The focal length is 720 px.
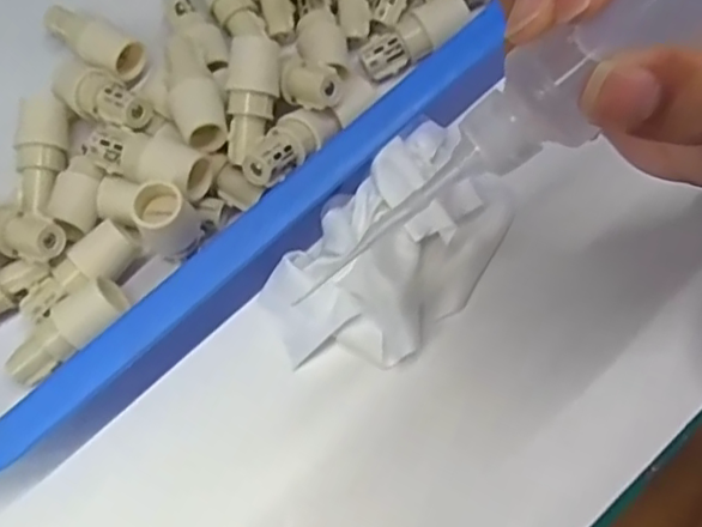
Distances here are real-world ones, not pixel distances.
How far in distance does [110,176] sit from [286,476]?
148mm

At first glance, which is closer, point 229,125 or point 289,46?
point 229,125

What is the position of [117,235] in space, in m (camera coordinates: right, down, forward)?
(-0.097, -0.012, 0.300)

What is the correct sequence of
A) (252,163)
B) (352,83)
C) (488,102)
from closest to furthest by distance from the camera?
1. (488,102)
2. (252,163)
3. (352,83)

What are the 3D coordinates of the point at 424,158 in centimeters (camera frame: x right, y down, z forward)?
(3.1, -4.5, 30.7)

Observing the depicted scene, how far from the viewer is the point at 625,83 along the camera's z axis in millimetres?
161

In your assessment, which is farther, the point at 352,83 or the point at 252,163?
the point at 352,83

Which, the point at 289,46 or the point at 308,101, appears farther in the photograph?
the point at 289,46

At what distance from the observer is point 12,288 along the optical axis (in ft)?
0.984

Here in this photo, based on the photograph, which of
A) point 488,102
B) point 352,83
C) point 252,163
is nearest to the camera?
point 488,102

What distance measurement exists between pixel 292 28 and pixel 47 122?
0.122 meters

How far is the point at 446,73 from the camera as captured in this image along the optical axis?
0.995ft

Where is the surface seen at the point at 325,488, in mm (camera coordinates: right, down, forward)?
(-11, 93, 297)

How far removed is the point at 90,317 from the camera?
0.940 feet

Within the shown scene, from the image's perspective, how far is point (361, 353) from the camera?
30.6 cm

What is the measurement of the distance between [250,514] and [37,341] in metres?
0.110

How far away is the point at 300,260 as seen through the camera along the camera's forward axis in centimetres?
32.1

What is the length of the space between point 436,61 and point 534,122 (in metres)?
0.132

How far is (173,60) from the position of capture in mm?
316

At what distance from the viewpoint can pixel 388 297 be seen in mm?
294

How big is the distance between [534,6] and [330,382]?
7.16 inches

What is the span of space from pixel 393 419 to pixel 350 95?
0.147 metres

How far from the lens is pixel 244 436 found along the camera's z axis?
0.300m
